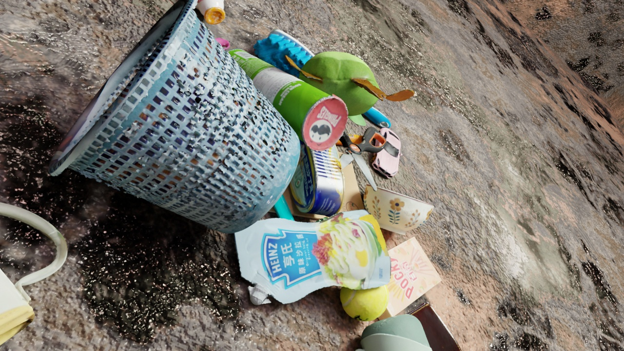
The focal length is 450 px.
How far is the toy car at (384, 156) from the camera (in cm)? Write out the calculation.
Opposite edges: (393, 131), (383, 175)
Actual size ≈ 8.6 cm
Size in pixels = √((393 − 383)² + (175 − 131)²) = 45 px
Depth = focal length × actual size ÷ size in pixels = 450 × 8.6 ÷ 45 = 86.0 cm
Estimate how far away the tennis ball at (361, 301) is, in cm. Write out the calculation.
Opposite edges: (340, 299), (388, 299)
Actual size ≈ 6.5 cm
Size in pixels = 388 − 340 = 48 px
Depth = focal length × actual size ÷ size in pixels = 450 × 6.5 ÷ 48 = 60.9 cm
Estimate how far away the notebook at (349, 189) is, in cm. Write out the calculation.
Opposite edges: (287, 205), (358, 186)
Actual size ≈ 11.6 cm
Size in pixels = √((358 − 287)² + (205 − 186)²) = 73 px
Depth = focal length × actual size ÷ size in pixels = 450 × 11.6 ÷ 73 = 71.5 cm
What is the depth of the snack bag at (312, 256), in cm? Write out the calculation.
Opposite edges: (239, 268), (385, 243)
Actual size ≈ 18.7 cm
Size in pixels = √((385 − 239)² + (268 − 243)²) = 148 px
Depth = focal length × actual size ÷ size in pixels = 450 × 18.7 ÷ 148 = 56.9 cm
